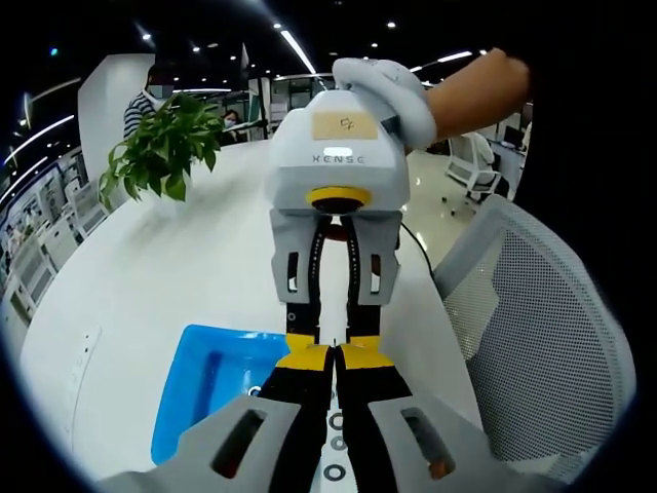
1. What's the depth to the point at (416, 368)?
20.1cm
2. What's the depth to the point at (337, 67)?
7.8cm
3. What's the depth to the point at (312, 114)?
7.6cm
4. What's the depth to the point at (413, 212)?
206.7cm
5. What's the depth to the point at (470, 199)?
201.1cm
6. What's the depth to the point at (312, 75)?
439.7cm
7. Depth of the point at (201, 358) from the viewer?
19.0cm
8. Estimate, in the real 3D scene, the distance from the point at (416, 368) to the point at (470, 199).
240.0cm
